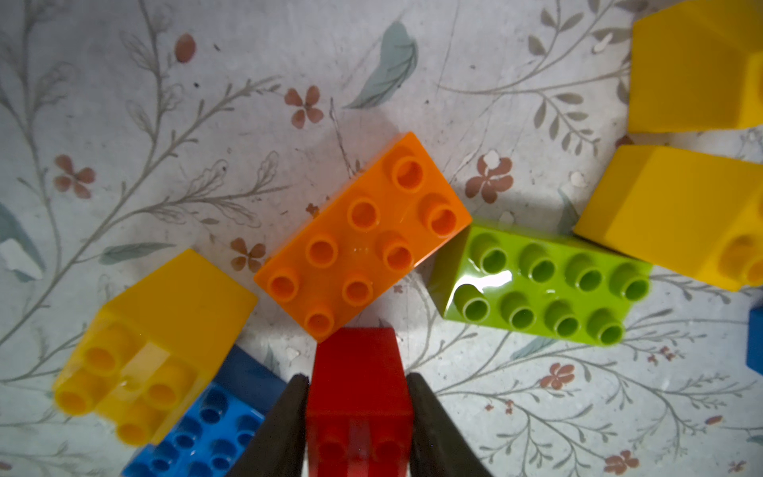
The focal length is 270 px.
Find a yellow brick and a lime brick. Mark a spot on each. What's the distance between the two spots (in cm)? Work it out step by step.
Yellow brick: at (165, 330), depth ≈ 7.6 cm
Lime brick: at (541, 285), depth ≈ 8.6 cm
Difference in the image plane ≈ 11.4 cm
Depth difference = 8.6 - 7.6 = 1.0 cm
Total distance = √(difference in the image plane² + depth difference²) = √(11.4² + 1.0²) = 11.4 cm
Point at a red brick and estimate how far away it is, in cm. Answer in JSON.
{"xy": [354, 354], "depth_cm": 9.2}
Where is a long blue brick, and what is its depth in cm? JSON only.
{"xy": [207, 430], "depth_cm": 10.0}
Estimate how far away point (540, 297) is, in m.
0.088
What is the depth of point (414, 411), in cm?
7.4
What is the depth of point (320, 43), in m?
0.080
